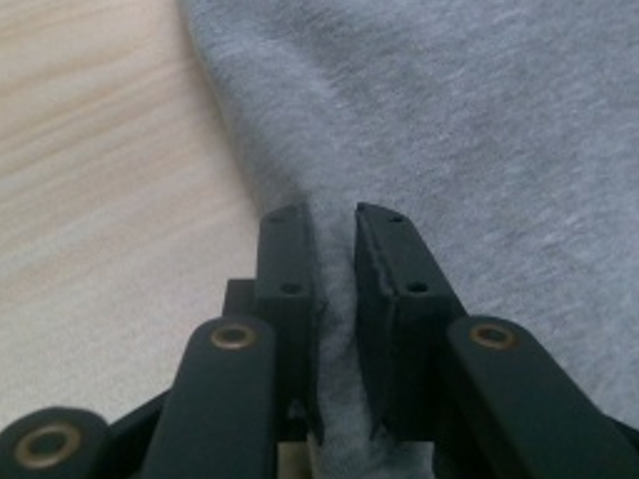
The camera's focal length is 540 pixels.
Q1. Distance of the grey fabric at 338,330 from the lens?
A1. Looking through the camera, the grey fabric at 338,330 is about 9.3 cm away.

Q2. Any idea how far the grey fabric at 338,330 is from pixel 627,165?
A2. The segment joining the grey fabric at 338,330 and pixel 627,165 has a length of 8.1 cm.

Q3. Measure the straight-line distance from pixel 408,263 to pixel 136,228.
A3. The direct distance between pixel 408,263 and pixel 136,228 works out to 6.5 cm.

